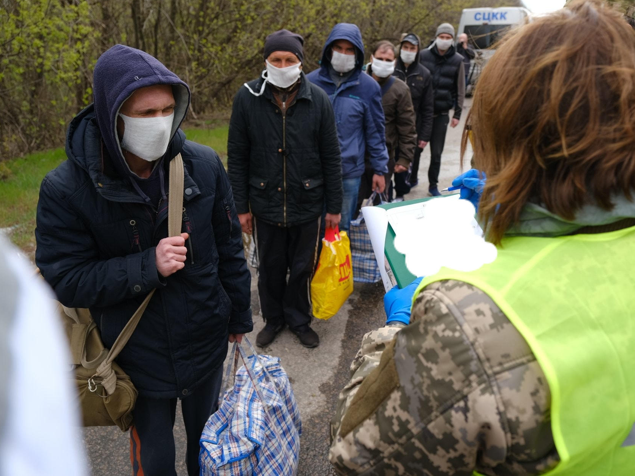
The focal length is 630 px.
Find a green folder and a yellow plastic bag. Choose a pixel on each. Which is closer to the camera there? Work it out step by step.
Green folder: pixel (394, 253), depth ≈ 185.1 cm
Yellow plastic bag: pixel (332, 275), depth ≈ 324.7 cm
Depths: 185.1 < 324.7
Answer: green folder
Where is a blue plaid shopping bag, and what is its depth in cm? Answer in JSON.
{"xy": [363, 247], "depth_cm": 367.5}
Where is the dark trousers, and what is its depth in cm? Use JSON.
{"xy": [286, 264], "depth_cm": 326.0}
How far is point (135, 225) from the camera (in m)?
1.945
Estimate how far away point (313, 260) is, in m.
3.294
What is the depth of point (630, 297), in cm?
130.5
